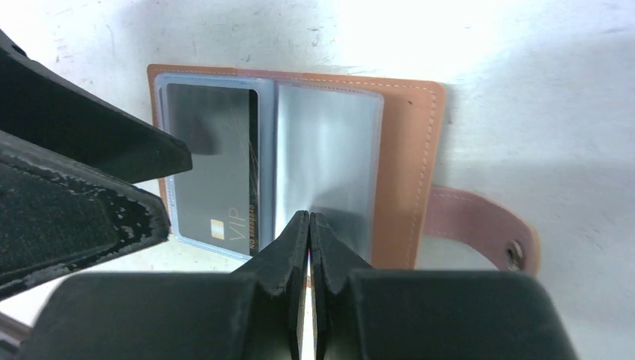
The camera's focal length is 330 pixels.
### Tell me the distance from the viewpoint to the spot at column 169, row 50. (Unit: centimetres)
18.0 cm

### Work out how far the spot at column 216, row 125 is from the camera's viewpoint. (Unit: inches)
6.2 in

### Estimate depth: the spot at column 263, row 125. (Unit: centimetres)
14.9 cm

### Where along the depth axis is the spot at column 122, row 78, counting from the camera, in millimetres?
203 mm

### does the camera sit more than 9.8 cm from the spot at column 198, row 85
yes

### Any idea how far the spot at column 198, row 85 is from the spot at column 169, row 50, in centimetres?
4.2 cm

